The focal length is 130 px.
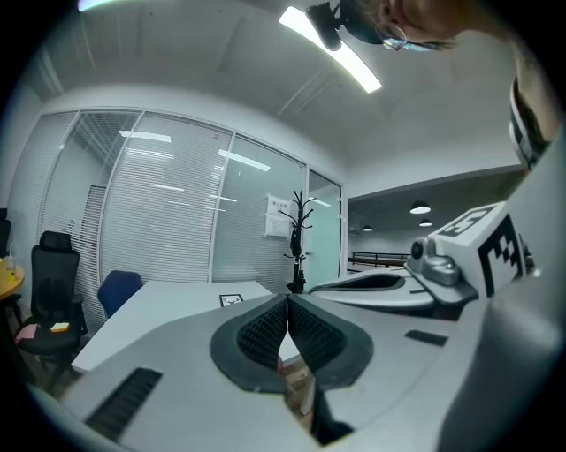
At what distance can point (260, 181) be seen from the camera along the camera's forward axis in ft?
4.766

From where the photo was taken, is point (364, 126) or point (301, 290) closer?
point (301, 290)

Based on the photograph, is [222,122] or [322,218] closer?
[222,122]

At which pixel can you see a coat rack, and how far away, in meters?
(294, 237), 1.358 meters

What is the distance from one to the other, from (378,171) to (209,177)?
2.426 meters

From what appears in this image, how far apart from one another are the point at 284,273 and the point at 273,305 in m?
1.512

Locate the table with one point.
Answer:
(168, 304)

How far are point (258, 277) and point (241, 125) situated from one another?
71.03 inches

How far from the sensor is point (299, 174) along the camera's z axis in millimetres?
1766

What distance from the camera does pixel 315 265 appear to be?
186.0cm

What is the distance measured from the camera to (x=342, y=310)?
7.1cm

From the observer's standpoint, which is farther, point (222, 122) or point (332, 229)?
point (332, 229)

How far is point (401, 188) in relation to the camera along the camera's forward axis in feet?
5.015

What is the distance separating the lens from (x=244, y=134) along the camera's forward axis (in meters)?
1.358

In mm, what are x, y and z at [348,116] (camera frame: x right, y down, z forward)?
(1265, -2134, 2004)

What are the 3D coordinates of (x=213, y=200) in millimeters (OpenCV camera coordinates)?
(-673, -240, 1172)

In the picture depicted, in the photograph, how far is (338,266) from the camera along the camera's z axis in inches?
83.06

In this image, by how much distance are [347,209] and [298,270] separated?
161.0 cm

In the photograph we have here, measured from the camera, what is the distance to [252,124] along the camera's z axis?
143.8 centimetres
